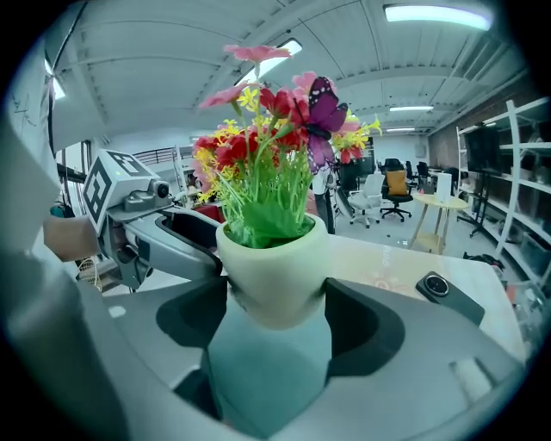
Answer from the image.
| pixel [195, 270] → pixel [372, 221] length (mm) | 2714 |
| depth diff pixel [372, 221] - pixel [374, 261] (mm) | 1807 |
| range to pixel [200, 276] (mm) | 95 |
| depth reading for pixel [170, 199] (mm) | 155 |
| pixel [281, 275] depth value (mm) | 67 |
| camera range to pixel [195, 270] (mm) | 94 |
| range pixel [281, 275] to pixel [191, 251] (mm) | 80 |
